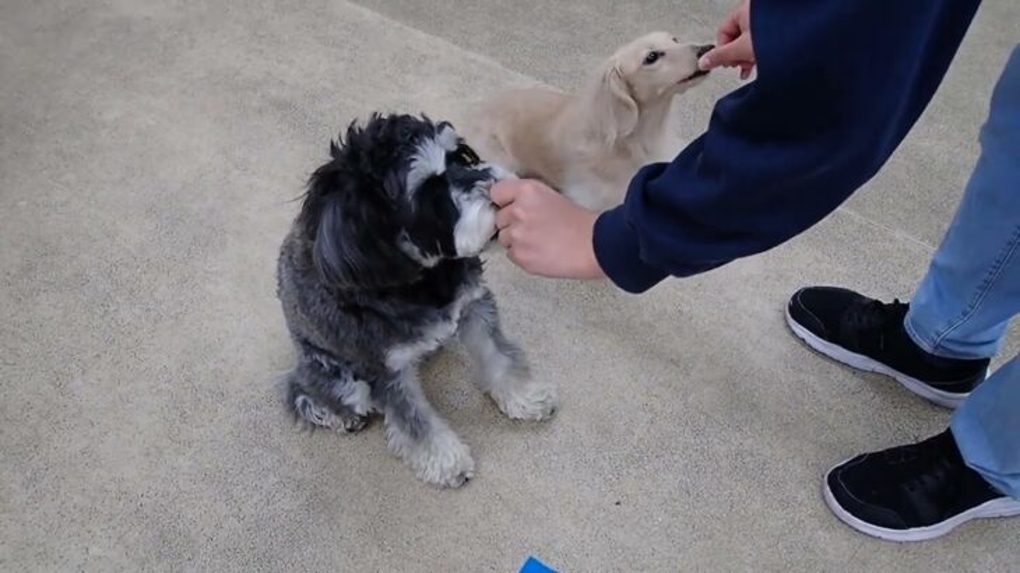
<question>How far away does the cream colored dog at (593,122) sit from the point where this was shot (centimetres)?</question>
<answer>159.9</answer>
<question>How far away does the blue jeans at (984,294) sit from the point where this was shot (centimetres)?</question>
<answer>136.6</answer>
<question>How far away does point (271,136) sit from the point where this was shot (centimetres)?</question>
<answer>184.1</answer>
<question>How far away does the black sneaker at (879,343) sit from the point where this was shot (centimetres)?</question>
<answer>152.2</answer>
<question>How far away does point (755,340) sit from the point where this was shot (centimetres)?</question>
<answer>158.7</answer>
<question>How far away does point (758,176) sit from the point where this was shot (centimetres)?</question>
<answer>97.9</answer>
